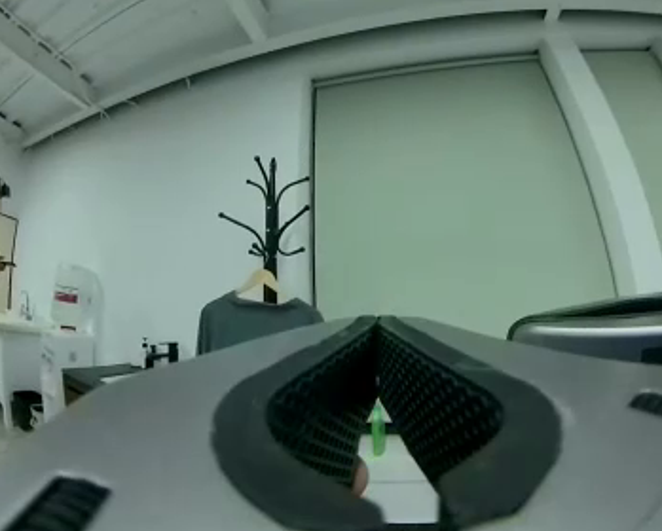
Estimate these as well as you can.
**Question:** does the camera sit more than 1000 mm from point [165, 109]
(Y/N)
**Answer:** Y

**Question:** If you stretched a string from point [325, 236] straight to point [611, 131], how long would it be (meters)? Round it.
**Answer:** 1.70 m

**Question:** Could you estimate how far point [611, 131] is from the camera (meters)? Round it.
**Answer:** 0.96 m

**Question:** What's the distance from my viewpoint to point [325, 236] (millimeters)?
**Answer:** 1598 mm

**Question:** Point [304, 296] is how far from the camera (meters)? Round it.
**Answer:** 1.52 m

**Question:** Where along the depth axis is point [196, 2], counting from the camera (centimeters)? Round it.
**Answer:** 126 cm

